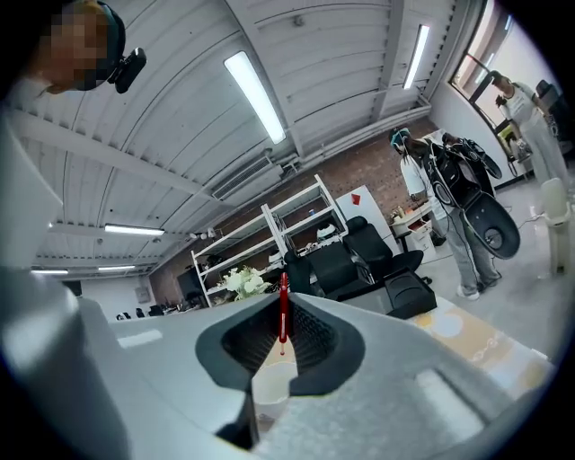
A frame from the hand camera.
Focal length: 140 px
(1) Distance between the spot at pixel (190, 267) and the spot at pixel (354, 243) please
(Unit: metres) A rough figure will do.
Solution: roughly 3.7 metres
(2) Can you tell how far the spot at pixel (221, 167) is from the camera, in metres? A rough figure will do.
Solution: 2.1 metres.
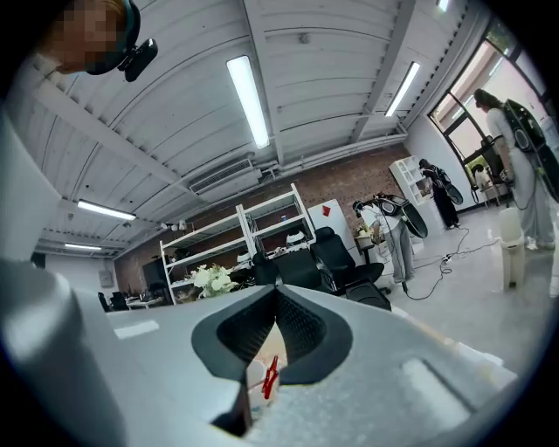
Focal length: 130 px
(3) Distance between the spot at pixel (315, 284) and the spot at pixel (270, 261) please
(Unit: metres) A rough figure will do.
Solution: roughly 0.6 metres
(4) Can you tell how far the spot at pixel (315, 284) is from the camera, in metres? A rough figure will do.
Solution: 1.5 metres.
